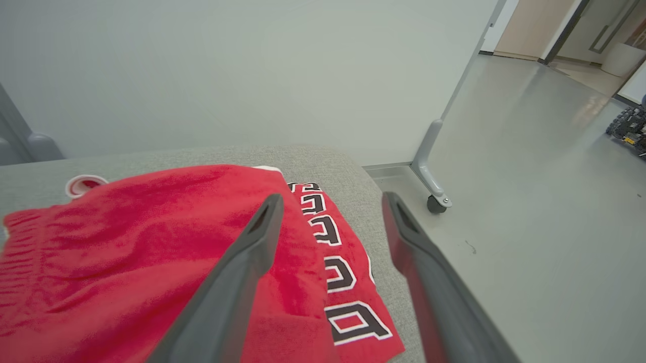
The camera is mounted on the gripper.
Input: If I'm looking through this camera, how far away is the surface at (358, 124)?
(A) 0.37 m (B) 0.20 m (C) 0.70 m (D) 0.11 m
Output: (C)
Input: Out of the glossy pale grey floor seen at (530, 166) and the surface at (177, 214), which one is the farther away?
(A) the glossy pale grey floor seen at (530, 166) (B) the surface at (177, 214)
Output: (A)
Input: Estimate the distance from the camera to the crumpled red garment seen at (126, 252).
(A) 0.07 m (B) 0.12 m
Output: (B)
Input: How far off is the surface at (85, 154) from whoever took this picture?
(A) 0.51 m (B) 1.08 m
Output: (A)
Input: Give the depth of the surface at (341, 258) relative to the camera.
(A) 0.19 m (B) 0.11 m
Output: (A)
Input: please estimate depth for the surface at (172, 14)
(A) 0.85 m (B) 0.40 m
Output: (B)
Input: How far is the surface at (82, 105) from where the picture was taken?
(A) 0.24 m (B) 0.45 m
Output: (B)
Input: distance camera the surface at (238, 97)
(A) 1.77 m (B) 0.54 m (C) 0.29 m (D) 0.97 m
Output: (B)
